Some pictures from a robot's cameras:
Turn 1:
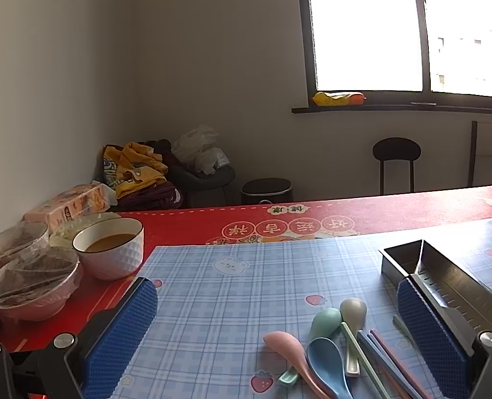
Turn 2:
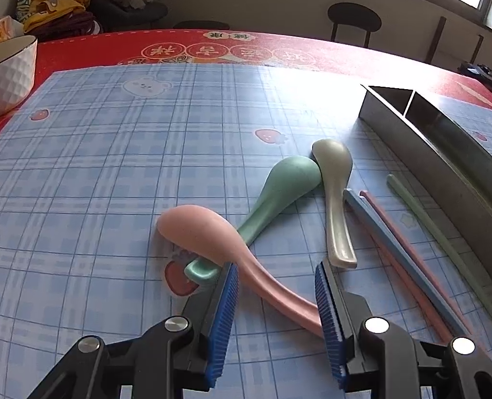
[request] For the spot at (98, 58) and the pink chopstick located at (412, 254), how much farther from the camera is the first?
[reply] about 21.4 centimeters
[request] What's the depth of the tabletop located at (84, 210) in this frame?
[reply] about 19.4 centimeters
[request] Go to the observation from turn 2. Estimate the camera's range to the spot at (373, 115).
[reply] about 30.0 centimeters
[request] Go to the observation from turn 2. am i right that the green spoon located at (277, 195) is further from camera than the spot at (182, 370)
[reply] yes
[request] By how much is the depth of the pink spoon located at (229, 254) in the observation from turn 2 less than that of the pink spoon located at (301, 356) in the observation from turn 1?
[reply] 12.8 centimeters
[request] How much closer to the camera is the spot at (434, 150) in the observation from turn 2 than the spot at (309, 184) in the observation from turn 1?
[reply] 125.5 centimeters
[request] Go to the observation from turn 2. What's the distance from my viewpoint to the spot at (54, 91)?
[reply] about 31.7 centimeters
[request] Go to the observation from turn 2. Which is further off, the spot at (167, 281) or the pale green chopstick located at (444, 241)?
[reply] the pale green chopstick located at (444, 241)
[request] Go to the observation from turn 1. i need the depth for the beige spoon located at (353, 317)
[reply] about 33.9 centimeters
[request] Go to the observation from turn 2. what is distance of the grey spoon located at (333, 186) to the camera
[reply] about 22.0 centimeters
